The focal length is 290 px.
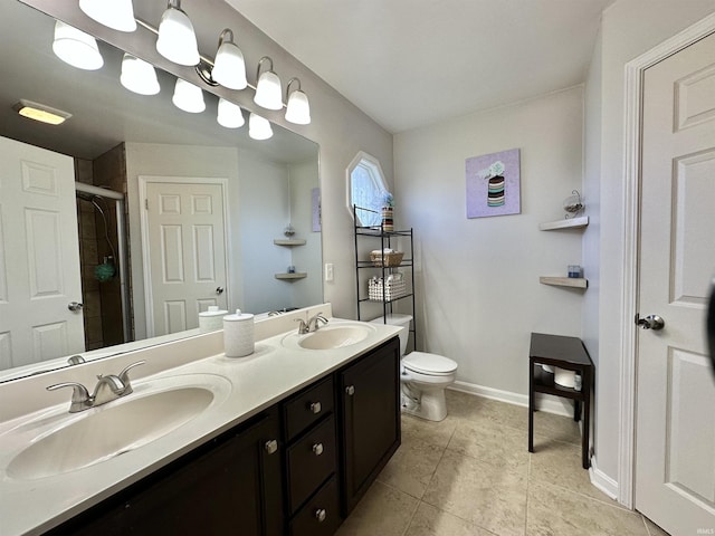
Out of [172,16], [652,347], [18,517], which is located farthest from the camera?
[652,347]

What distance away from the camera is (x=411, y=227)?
274cm

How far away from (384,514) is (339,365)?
2.75 ft

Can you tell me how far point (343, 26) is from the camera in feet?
4.82

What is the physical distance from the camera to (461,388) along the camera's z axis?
254 cm

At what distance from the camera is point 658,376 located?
48.5 inches

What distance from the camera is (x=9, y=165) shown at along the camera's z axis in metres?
0.81

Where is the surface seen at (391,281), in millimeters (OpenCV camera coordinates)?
(277, 114, 2336)

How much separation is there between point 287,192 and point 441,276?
156 centimetres

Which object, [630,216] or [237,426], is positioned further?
[630,216]

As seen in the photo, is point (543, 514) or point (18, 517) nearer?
point (18, 517)

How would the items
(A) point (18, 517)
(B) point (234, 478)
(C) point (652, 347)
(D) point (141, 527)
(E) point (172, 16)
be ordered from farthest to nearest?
1. (C) point (652, 347)
2. (E) point (172, 16)
3. (B) point (234, 478)
4. (D) point (141, 527)
5. (A) point (18, 517)

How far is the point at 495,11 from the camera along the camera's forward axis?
54.8 inches

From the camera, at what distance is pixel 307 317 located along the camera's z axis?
1.79 meters

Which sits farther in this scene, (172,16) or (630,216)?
(630,216)

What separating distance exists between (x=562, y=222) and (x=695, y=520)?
59.5 inches

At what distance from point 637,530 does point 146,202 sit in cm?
248

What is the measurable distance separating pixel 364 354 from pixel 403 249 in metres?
1.62

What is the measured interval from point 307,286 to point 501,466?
1.55 metres

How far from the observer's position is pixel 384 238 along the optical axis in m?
2.65

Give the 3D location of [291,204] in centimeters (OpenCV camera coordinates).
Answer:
(-40, -38, 175)

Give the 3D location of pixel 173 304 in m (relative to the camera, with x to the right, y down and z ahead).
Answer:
(-0.78, 0.15, 1.22)

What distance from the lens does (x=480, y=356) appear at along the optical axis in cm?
246
